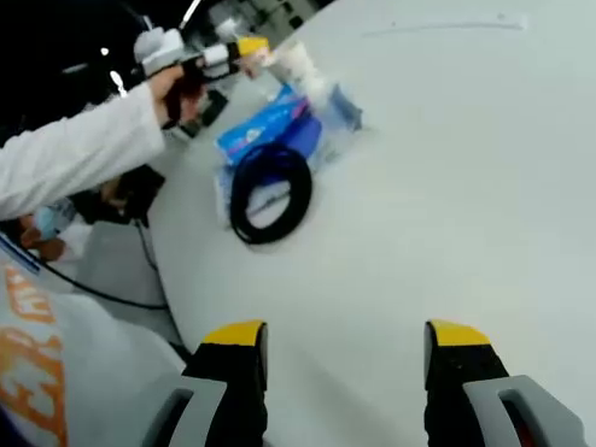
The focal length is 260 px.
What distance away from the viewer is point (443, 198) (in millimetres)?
159

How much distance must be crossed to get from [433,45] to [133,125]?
40.4 cm

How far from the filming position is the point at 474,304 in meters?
0.117

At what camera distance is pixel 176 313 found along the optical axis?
1.031ft

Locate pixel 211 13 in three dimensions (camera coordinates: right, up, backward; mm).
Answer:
(-1689, 3537, -3148)

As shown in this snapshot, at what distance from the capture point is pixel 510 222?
12.0 cm

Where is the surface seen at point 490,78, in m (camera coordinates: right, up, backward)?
(0.183, 0.142, -0.168)

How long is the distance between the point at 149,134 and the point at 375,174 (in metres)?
0.280

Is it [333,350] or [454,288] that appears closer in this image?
[454,288]

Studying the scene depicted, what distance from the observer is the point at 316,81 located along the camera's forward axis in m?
0.340

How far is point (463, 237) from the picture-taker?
138mm

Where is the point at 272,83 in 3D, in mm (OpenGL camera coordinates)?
(-67, 307, -508)

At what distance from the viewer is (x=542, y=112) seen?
0.122m

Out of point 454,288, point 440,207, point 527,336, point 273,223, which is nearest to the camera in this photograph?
point 527,336

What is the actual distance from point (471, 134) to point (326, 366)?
8.29 inches

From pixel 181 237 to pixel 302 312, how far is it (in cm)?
29.8

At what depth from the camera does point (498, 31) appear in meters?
0.180

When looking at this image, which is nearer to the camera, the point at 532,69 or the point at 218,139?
the point at 532,69

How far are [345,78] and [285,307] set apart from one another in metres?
0.311

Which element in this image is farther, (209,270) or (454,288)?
(209,270)

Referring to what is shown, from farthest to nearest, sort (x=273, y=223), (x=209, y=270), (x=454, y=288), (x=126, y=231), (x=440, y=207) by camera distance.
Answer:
(x=126, y=231), (x=209, y=270), (x=273, y=223), (x=440, y=207), (x=454, y=288)

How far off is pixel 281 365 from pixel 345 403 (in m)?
0.061

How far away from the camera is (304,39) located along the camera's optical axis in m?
0.582
